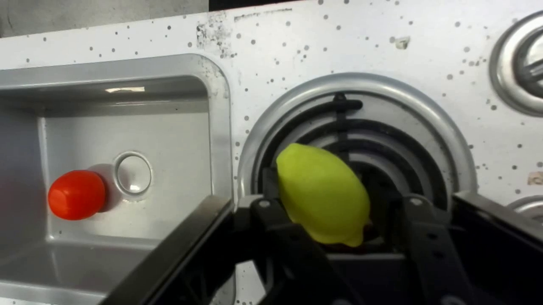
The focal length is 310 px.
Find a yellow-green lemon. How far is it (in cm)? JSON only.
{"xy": [323, 192], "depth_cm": 14.6}
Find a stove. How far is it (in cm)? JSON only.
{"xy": [359, 81], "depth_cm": 17.4}
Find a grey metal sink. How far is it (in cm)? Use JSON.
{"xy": [219, 123], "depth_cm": 20.0}
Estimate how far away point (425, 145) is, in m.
0.164
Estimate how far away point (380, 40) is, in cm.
17.6
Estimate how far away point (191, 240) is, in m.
0.096
